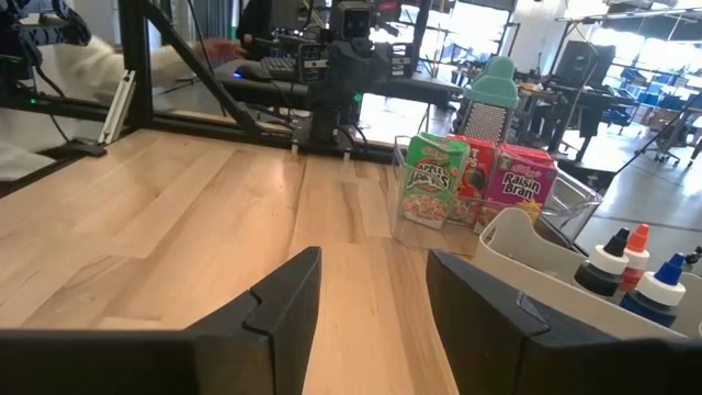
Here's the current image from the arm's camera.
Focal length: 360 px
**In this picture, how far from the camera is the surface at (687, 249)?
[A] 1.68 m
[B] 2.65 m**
B

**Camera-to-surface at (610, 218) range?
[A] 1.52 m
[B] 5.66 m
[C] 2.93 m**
C

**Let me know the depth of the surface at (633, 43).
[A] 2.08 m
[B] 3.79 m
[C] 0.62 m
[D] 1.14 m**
B

